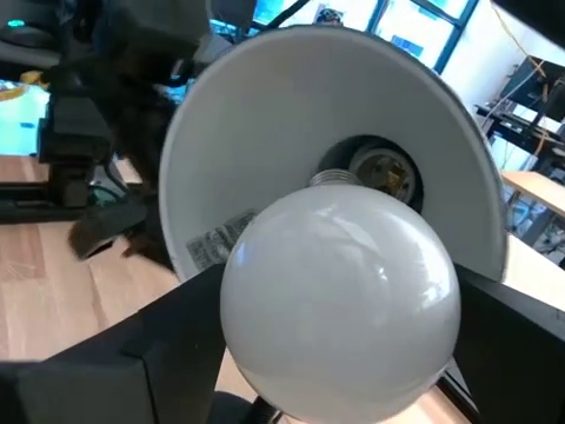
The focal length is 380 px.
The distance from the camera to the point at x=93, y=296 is 457mm.
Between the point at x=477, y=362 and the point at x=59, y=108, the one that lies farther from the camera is the point at x=59, y=108.
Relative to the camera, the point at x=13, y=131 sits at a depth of 2252mm.
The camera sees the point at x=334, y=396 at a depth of 77mm.
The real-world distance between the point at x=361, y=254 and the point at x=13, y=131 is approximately 2720mm.
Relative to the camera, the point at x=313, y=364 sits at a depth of 76mm.
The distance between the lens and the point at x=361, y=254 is 77mm.
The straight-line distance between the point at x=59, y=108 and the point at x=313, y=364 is 494mm.
